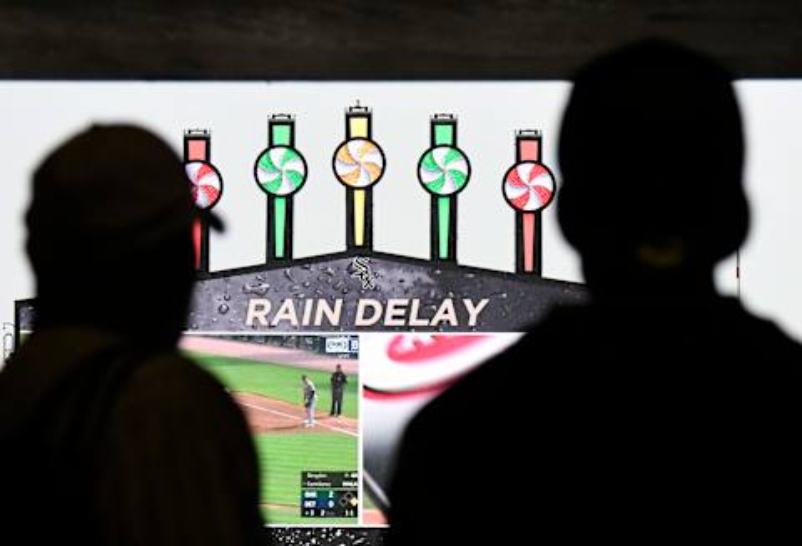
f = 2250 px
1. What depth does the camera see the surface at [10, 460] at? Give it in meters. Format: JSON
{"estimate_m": 2.65}
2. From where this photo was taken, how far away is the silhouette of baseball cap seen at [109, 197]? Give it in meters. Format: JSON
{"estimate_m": 2.70}
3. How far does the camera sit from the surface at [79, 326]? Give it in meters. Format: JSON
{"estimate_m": 2.70}
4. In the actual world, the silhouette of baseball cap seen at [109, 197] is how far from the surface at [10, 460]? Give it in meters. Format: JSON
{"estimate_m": 0.33}
